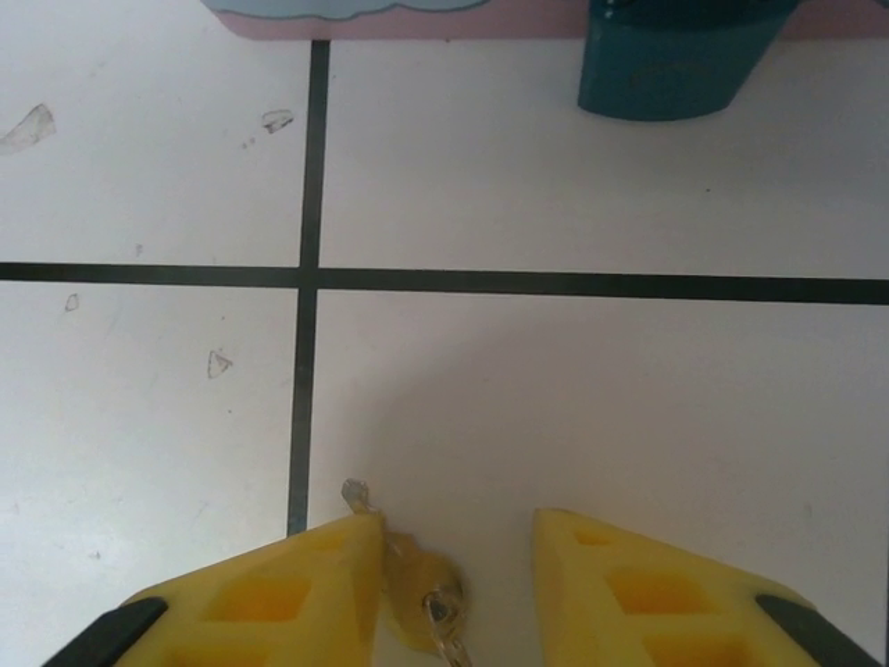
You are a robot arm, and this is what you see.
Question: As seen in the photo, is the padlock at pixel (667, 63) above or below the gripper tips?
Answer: above

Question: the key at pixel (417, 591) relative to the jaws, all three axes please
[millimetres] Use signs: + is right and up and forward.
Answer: [-7, -11, -1]

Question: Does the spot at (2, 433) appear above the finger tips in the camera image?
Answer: yes

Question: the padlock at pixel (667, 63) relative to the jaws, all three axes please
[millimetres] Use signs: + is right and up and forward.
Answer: [28, 73, 16]

